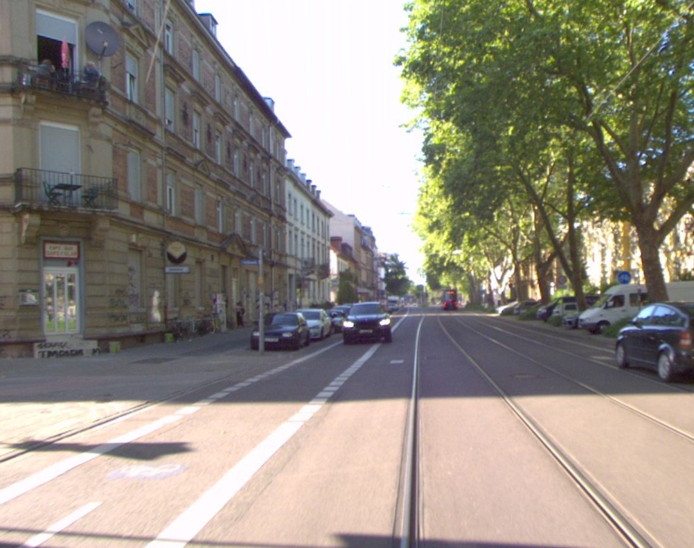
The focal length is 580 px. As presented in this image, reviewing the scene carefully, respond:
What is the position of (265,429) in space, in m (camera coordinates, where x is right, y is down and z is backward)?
(-1.09, 2.15, -8.09)

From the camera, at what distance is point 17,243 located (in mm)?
19318

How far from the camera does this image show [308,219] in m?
58.0

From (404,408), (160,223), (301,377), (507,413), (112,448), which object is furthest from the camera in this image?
(160,223)

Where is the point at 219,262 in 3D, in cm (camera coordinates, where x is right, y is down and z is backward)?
(-664, -51, -3234)

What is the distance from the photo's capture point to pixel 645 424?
7239 millimetres

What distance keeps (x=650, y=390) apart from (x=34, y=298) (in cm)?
1795

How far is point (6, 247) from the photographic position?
19.3 metres

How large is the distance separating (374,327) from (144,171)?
10710mm

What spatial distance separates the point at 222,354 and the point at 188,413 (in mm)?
10980

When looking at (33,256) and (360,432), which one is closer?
(360,432)

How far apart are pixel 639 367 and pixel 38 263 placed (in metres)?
17.8

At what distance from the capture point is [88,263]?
20.5 meters

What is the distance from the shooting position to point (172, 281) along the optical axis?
1065 inches

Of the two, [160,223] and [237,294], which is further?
[237,294]

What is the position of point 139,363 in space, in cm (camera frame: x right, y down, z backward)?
(-606, 270, -1804)

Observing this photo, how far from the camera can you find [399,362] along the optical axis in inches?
634

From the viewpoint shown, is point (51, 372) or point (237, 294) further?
point (237, 294)

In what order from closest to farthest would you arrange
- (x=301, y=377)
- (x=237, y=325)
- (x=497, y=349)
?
(x=301, y=377), (x=497, y=349), (x=237, y=325)

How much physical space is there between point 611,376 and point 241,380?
819 centimetres

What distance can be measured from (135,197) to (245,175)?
565 inches

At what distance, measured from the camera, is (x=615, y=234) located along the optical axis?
195 ft

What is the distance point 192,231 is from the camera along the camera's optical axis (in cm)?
2874
